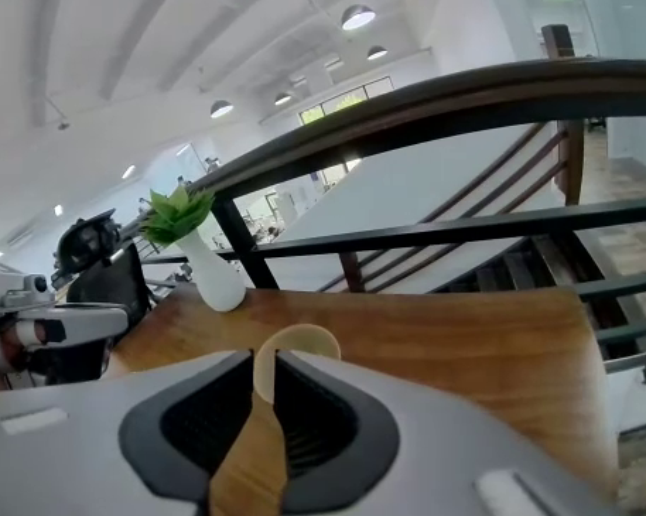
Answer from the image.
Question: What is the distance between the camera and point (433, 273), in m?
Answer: 2.01 meters

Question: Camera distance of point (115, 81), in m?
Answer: 2.00 meters

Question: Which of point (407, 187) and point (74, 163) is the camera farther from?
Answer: point (74, 163)

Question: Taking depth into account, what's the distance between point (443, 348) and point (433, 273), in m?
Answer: 1.96 meters

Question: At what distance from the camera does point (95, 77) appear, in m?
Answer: 1.57 meters

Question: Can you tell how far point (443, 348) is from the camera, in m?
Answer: 0.27 meters

